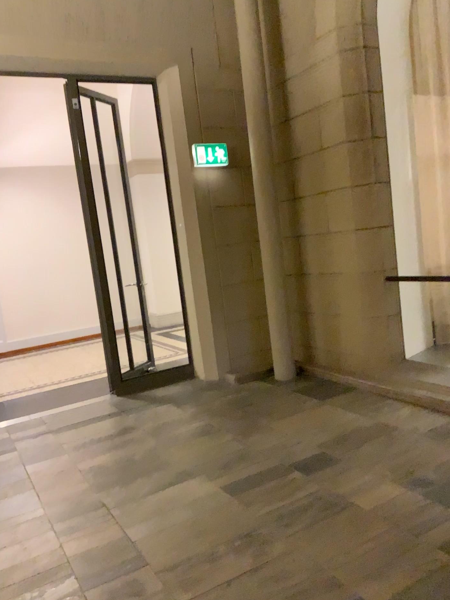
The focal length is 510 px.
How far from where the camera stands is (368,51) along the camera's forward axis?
14.5 ft

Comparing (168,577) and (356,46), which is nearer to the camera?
(168,577)

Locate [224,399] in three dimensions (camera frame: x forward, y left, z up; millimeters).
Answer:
(4657, 9, -897)

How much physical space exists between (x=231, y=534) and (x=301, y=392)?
7.49ft

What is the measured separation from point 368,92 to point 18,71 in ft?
9.84

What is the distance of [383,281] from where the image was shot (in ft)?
15.3

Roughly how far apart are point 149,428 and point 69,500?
109cm

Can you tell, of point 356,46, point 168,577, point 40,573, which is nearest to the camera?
point 168,577

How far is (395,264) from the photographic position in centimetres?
467

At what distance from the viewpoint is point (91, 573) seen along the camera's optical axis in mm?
2325

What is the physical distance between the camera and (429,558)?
217cm

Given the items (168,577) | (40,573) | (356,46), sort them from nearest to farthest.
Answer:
(168,577), (40,573), (356,46)

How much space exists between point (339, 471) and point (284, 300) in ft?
7.26

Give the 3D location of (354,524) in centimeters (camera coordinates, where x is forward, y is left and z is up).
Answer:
(248, -62, -107)

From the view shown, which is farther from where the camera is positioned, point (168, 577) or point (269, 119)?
point (269, 119)

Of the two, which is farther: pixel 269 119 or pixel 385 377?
pixel 269 119

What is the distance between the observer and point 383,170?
456 centimetres

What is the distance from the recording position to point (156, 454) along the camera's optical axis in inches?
140

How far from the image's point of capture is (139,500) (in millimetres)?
2960

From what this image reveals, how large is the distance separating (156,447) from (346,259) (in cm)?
245

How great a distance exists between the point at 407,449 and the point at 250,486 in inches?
39.8

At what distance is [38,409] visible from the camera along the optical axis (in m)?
4.76

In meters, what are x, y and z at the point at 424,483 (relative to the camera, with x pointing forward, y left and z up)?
(2.78, -1.07, -0.99)
